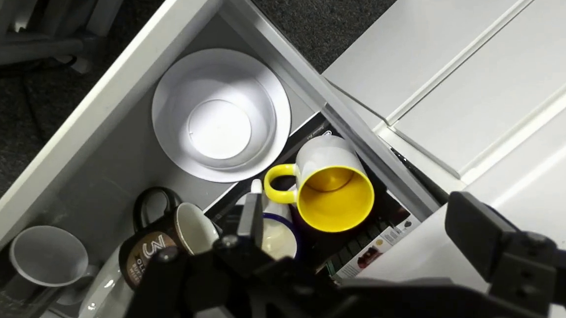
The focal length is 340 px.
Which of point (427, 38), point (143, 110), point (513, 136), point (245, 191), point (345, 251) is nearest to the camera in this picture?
point (513, 136)

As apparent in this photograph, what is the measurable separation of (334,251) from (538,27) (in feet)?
1.23

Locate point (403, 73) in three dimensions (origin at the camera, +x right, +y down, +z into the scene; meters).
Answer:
(0.198, -0.140, 0.554)

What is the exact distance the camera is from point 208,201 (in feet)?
1.50

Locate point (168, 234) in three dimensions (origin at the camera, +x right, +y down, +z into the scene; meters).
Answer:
(-0.131, 0.086, 0.387)

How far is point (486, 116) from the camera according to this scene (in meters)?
0.34

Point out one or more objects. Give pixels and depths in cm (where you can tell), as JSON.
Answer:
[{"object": "round white dish", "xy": [220, 117], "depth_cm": 37.1}, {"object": "yellow mug", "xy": [326, 180], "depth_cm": 43.9}, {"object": "brown-black printed mug", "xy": [148, 247]}, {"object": "glossy whitish mug", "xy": [101, 296], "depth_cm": 40.2}, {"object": "dark mug", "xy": [24, 289], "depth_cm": 38.2}]

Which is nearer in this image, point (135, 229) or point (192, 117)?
point (192, 117)

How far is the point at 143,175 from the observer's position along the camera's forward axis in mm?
437

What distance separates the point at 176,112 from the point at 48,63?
0.79 metres

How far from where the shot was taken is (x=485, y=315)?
0.240ft

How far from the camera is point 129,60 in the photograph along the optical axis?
262 mm

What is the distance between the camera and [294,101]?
1.371ft

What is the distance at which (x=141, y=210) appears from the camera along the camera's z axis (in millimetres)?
446

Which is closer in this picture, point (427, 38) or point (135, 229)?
point (135, 229)

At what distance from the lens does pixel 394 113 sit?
1.606 feet

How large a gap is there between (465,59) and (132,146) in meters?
0.45

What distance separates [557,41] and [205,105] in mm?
371
